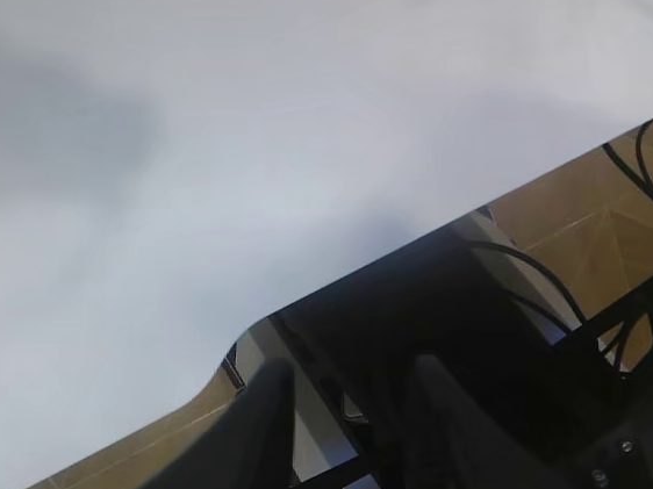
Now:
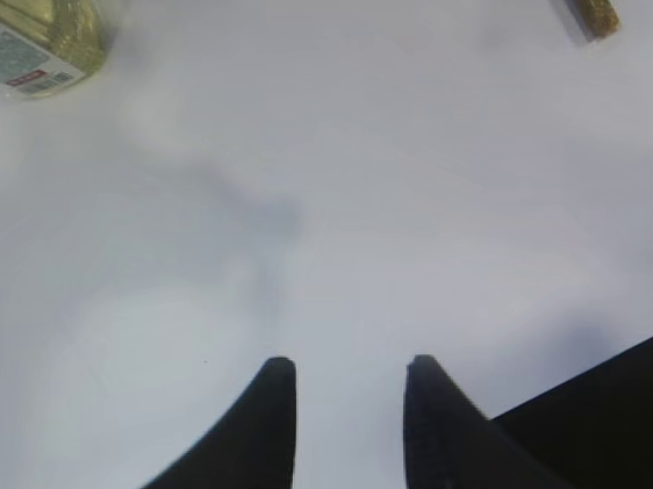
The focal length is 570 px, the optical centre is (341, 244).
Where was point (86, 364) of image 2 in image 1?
out of view
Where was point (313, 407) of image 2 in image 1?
[99, 293]
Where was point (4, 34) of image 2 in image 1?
out of view
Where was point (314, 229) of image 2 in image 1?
[97, 91]
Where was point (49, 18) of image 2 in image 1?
out of view
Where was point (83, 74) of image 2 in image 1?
out of view
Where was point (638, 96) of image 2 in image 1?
out of view
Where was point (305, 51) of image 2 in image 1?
out of view
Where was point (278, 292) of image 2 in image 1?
[53, 163]
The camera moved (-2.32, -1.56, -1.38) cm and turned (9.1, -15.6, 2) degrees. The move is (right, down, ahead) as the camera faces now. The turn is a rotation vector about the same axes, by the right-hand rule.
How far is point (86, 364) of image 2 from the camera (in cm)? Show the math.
Same point in image 1: out of view, so can't triangulate
Depth ≈ 32.4 cm
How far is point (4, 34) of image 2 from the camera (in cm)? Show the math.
Same point in image 1: out of view, so can't triangulate
Depth ≈ 23.1 cm
